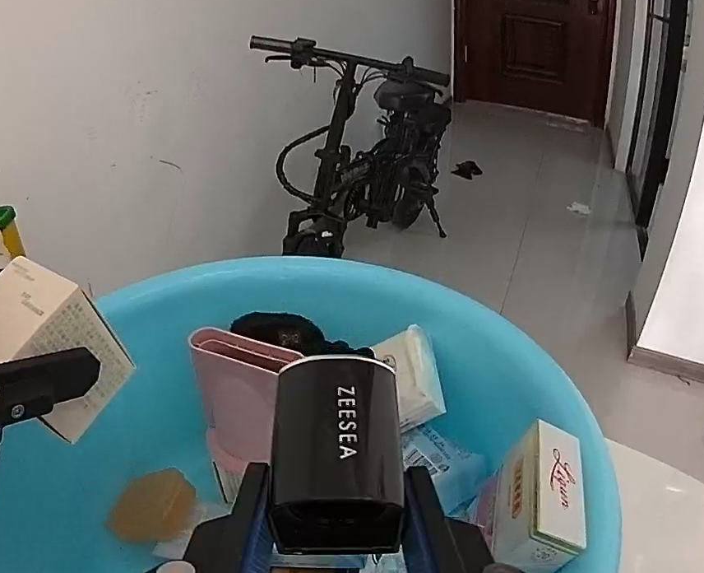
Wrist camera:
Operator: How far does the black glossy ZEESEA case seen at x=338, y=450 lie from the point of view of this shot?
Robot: Roughly 105 millimetres.
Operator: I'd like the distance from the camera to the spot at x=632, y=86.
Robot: Maybe 2477 millimetres.
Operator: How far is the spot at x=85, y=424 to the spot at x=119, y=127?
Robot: About 1036 millimetres, straight-line.
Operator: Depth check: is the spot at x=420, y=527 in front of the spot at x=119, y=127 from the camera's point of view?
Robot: yep
